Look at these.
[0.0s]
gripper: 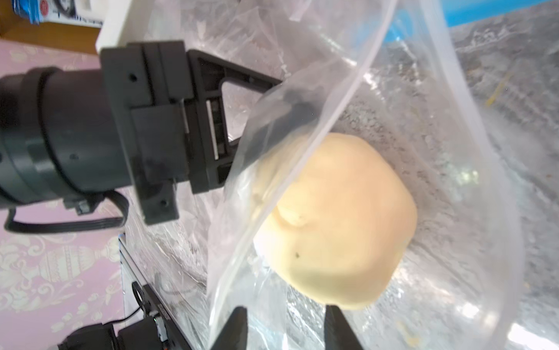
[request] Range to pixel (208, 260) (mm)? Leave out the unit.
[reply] 313
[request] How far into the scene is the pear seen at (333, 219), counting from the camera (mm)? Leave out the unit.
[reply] 111
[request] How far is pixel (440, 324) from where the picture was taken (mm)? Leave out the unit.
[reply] 130
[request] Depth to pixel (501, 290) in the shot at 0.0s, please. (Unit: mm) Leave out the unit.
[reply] 111
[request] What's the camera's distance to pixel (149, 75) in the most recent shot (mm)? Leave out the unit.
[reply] 95
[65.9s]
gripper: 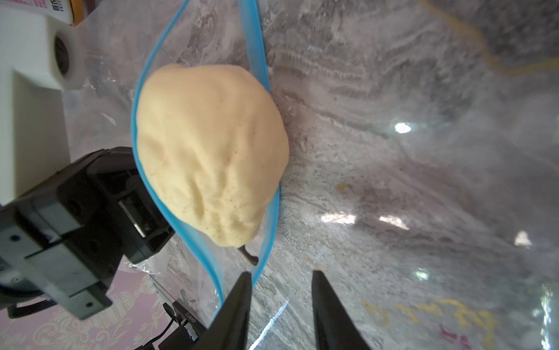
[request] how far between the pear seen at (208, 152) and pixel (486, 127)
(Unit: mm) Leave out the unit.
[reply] 97
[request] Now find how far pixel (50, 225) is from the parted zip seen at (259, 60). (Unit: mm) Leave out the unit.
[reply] 127
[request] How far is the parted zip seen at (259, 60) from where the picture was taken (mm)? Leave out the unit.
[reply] 114
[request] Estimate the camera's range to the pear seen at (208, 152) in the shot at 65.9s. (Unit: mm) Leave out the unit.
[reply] 76
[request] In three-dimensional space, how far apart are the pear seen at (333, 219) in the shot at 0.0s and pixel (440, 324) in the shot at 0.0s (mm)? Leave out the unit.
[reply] 81
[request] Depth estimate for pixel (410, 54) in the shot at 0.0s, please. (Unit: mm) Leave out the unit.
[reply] 127
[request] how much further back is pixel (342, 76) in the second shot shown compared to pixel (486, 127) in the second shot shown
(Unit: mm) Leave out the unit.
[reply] 23
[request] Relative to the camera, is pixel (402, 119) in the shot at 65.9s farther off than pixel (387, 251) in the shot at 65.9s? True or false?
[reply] False.
